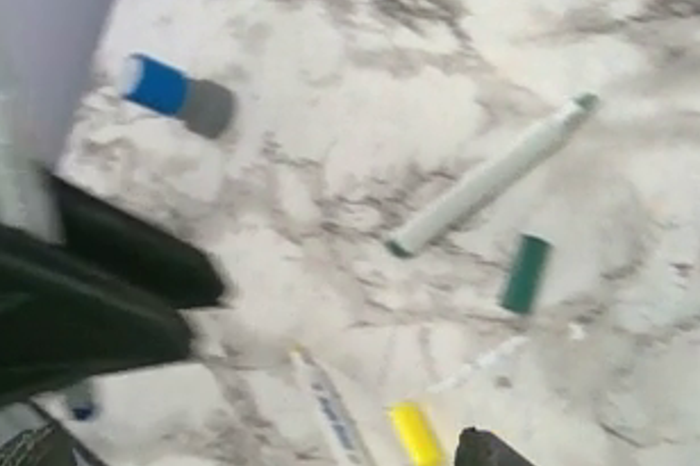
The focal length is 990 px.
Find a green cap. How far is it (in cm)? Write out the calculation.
Position in the image: (521, 271)
Edges: (512, 313), (538, 238)
Span in pixels = sqrt((538 - 512)^2 + (313 - 238)^2) = 79 px
Physical span: about 3.2 cm
Depth = focal length * physical span / span in pixels = 990 * 3.2 / 79 = 40.1 cm
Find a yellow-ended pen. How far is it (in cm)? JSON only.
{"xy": [342, 433], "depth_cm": 45.0}
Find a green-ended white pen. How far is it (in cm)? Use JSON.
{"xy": [489, 178], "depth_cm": 41.5}
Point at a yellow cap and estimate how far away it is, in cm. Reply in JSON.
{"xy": [414, 433], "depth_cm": 41.6}
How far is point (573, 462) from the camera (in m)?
0.366
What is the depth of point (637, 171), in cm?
37.2
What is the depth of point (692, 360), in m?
0.340
